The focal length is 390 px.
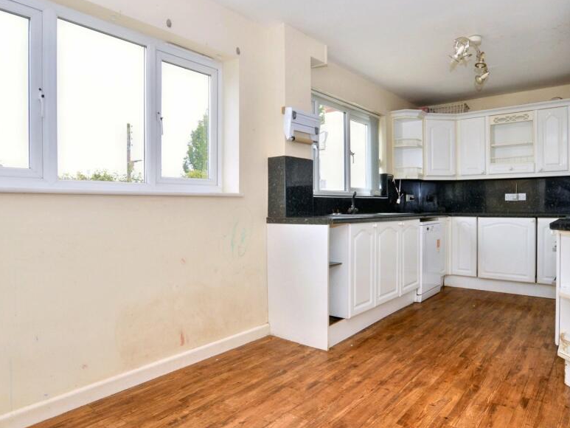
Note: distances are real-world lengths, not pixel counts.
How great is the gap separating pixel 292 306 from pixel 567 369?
71.2 inches

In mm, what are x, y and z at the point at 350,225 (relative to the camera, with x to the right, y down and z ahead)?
(513, 88, 3012)

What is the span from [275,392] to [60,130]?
1.88 m

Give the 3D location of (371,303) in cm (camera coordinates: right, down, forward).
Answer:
(73, 75, 325)

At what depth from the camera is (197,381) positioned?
94.3 inches

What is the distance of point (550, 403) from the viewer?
6.61 ft

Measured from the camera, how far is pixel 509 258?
4.46 m

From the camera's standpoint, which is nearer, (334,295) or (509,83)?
(334,295)

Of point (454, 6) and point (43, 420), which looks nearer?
point (43, 420)

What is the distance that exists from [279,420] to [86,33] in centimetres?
240

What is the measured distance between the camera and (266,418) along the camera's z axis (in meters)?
1.97

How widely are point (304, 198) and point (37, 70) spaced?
6.61 feet

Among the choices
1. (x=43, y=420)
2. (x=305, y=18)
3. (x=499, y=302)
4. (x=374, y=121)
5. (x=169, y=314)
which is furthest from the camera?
(x=374, y=121)

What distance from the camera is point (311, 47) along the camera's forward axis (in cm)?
340

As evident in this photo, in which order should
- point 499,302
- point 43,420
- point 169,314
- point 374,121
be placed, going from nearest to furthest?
point 43,420
point 169,314
point 499,302
point 374,121

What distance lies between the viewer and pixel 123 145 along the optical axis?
2.48 m

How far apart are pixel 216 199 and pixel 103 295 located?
3.17ft

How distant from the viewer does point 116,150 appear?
8.02 feet

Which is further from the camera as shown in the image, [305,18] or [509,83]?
[509,83]

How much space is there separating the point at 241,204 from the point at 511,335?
2404 mm

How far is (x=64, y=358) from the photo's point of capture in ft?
6.89

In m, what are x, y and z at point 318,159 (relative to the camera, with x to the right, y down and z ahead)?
(0.35, -0.55, 3.91)

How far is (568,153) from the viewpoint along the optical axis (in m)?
4.28
